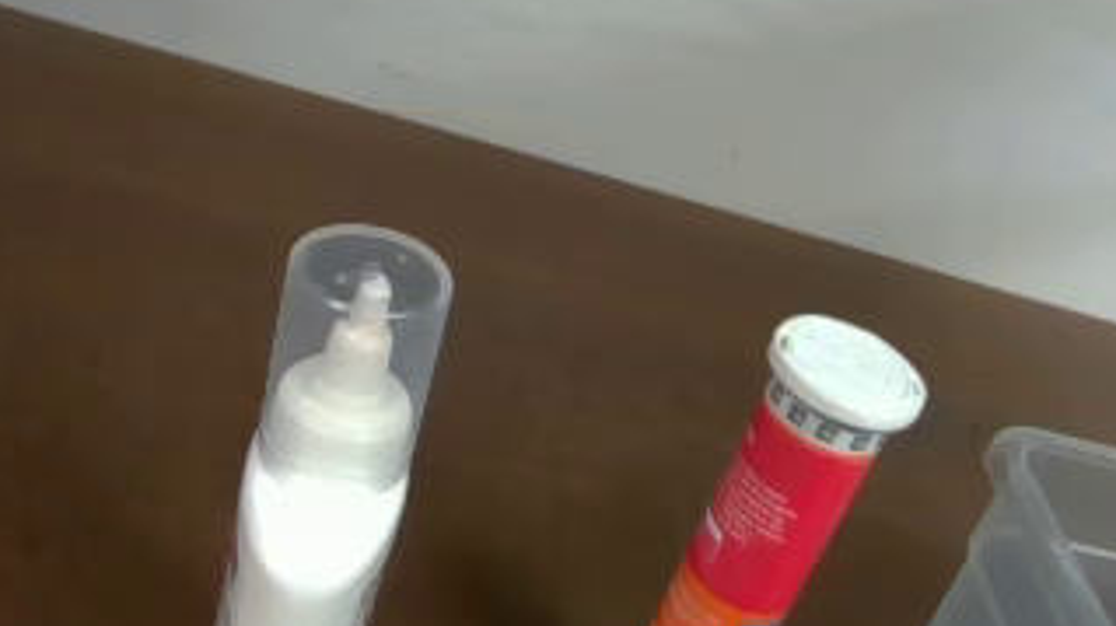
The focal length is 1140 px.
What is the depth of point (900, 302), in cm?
61.9
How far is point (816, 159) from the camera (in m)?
0.64
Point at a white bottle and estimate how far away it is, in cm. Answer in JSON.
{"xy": [372, 285], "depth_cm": 20.1}
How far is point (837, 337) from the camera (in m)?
0.25
